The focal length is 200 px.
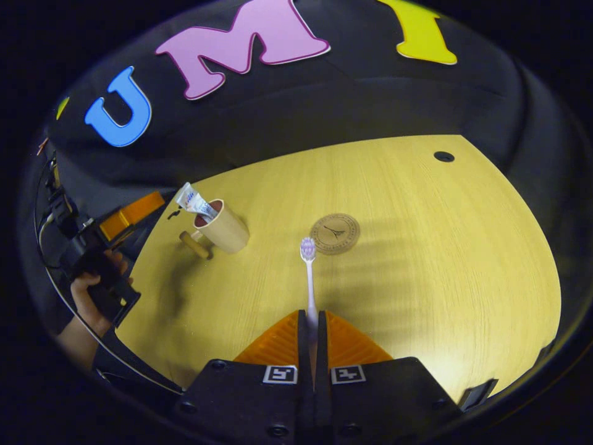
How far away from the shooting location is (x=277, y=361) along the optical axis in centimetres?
7.3

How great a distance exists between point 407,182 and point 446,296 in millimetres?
274

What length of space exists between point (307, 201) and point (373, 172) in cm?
17.5

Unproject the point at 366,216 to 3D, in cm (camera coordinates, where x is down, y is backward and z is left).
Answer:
(-1.3, -35.3, -13.0)

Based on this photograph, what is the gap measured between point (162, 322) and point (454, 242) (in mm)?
629

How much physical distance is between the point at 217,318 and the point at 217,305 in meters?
0.03

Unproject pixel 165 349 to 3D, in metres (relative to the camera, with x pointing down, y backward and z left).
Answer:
(0.318, -0.281, 0.302)

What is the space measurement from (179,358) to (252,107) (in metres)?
0.68

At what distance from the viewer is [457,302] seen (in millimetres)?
190

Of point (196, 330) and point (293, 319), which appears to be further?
point (196, 330)

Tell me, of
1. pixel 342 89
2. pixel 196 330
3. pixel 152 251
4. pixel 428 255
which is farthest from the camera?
pixel 152 251

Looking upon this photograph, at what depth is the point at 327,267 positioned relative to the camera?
1.025 ft

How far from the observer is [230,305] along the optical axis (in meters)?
0.32

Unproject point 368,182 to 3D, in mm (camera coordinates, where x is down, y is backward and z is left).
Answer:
(-101, -412, -158)

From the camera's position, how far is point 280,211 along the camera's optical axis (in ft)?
1.46

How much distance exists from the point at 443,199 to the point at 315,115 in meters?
0.38

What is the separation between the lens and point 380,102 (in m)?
0.38

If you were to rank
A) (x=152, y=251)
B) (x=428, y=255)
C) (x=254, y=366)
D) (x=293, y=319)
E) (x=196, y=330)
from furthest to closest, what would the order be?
(x=152, y=251)
(x=196, y=330)
(x=428, y=255)
(x=293, y=319)
(x=254, y=366)

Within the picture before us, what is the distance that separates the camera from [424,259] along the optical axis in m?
0.26

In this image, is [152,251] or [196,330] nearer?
[196,330]

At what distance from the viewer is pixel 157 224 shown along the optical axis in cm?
64.7

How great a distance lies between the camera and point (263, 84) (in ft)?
1.16

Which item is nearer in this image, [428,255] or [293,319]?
[293,319]
